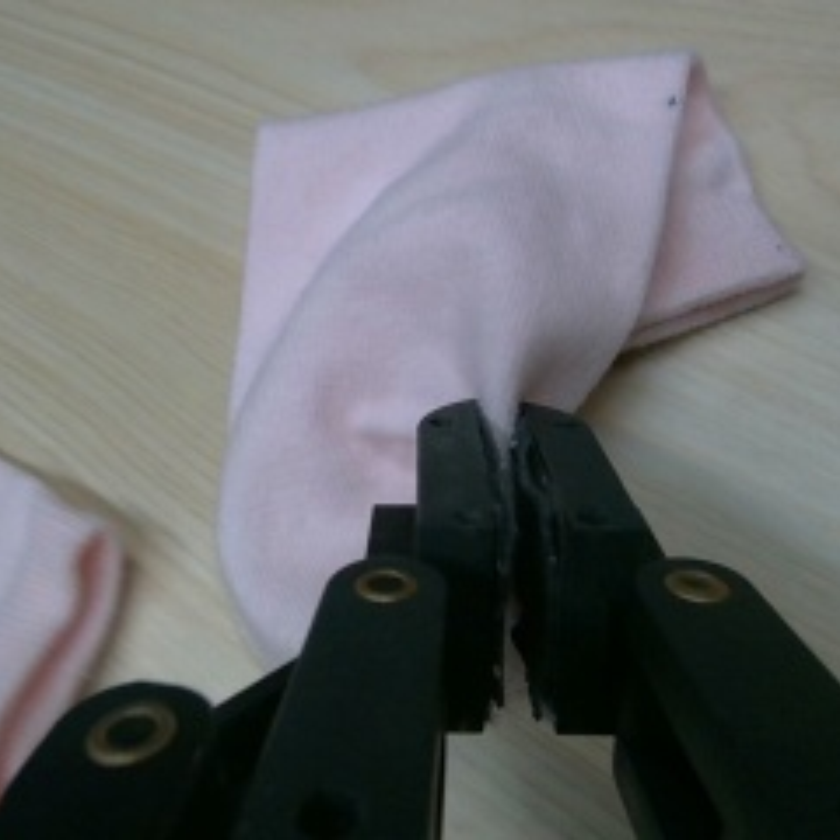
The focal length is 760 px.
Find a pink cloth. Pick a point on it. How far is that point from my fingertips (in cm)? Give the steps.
Where the fingertips would meet: at (489, 463), depth: about 11.2 cm
Pink cloth: at (509, 225), depth: about 10.6 cm
Ahead = object depth - fingertip depth = 10.6 - 11.2 = -0.6 cm
Right of the fingertips: about 0.2 cm
Down from the fingertips: about -3.3 cm
Straight-line distance = sqrt(ahead^2 + right^2 + down^2) = sqrt((-0.6)^2 + 0.2^2 + (-3.3)^2) = 3.4 cm
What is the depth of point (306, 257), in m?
0.138
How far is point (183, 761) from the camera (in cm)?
5.4
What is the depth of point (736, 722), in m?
0.054
